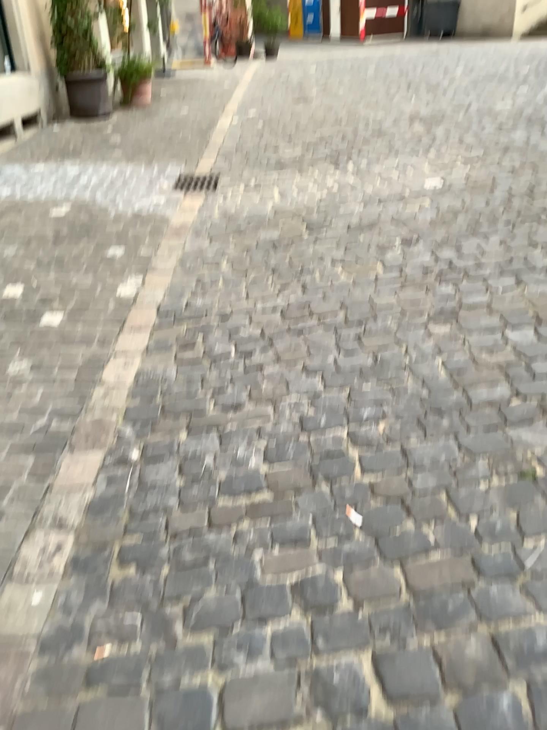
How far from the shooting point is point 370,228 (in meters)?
3.95

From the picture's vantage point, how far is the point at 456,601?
1589 millimetres

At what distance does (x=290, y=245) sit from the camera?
383cm

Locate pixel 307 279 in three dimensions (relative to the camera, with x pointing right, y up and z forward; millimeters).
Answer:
(184, 465, 3383)

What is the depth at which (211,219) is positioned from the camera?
4.36 metres

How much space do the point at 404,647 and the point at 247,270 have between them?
2.46 meters

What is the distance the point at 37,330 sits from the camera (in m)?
2.99

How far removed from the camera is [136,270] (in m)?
3.61

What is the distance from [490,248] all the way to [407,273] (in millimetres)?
581

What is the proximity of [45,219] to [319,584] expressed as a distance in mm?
3632

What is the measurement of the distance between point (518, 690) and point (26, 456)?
1.73m

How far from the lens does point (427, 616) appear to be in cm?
156

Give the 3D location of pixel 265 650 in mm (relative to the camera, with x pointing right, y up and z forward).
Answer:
(-24, -722, 1526)

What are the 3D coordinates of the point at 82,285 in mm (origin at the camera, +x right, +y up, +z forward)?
(-1089, 440, 3439)

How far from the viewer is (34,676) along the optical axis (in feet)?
5.00

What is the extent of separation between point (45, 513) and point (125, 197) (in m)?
3.41

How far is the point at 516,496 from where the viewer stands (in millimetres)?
1868

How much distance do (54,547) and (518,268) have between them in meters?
2.64
